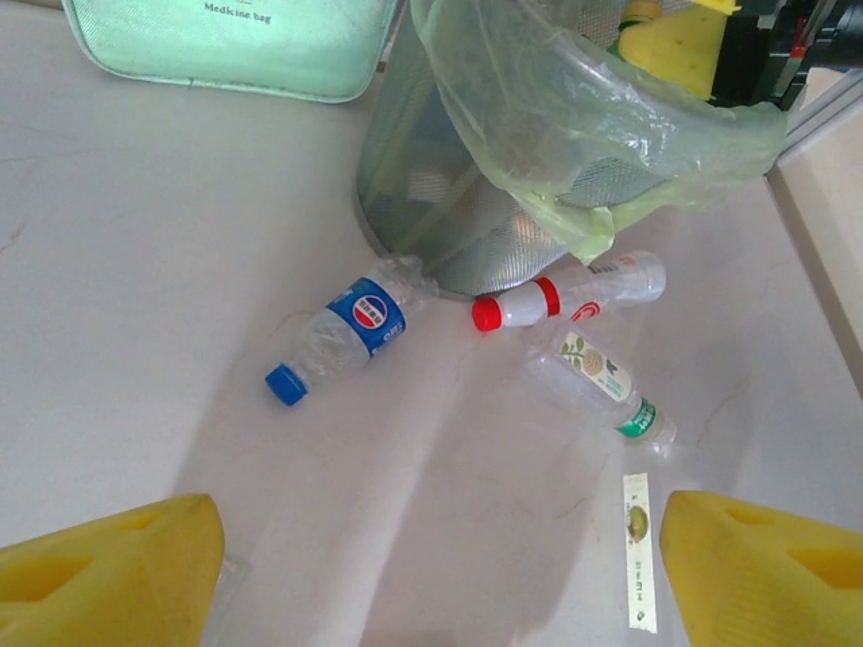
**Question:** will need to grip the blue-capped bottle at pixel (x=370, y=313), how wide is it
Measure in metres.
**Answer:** About 0.051 metres

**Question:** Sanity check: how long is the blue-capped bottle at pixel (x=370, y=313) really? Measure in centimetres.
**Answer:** About 15.3 centimetres

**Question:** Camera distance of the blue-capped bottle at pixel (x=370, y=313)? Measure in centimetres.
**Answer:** About 41.4 centimetres

